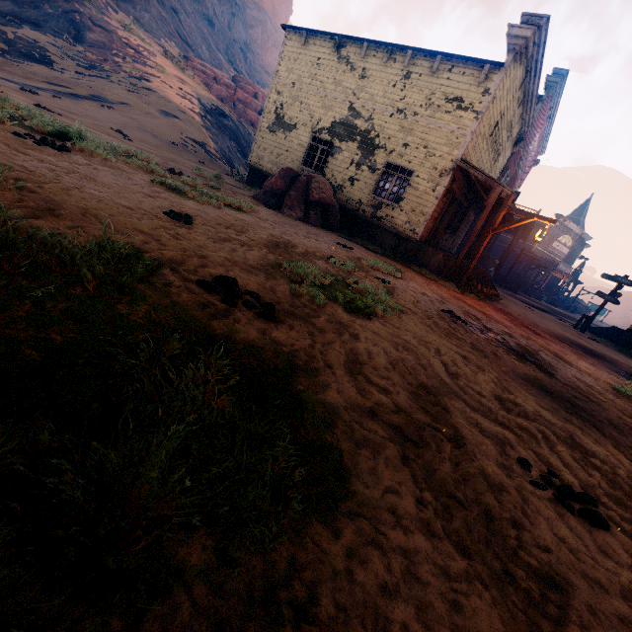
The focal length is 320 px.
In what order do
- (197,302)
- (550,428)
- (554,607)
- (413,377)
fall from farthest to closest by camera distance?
(550,428) → (413,377) → (197,302) → (554,607)

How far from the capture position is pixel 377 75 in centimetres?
1280

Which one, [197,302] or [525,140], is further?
[525,140]

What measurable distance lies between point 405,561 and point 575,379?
20.9ft

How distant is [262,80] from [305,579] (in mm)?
78591

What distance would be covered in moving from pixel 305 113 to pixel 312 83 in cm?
121

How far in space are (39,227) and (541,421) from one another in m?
4.92

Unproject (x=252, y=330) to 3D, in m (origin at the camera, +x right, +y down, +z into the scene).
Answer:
(-0.50, 0.11, 2.49)

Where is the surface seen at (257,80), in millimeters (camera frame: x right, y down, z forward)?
(-11232, -45022, 60406)

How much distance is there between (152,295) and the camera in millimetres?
2316

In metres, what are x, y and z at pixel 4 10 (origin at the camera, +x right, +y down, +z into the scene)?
(-21.88, -21.46, 22.19)

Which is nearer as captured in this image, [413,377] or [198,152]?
[413,377]

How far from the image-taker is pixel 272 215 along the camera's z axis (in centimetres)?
996

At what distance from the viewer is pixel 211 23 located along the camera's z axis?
168 ft

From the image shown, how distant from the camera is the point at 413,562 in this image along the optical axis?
1313 millimetres

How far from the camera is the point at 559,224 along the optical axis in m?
35.7

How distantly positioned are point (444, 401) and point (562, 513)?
996mm

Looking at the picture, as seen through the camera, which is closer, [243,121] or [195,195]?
[195,195]

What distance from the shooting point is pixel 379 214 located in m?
13.4

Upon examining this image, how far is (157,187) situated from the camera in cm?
674

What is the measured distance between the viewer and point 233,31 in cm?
5659

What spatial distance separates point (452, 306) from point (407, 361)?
207 inches

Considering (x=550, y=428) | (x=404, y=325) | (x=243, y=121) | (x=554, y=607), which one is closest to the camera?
(x=554, y=607)
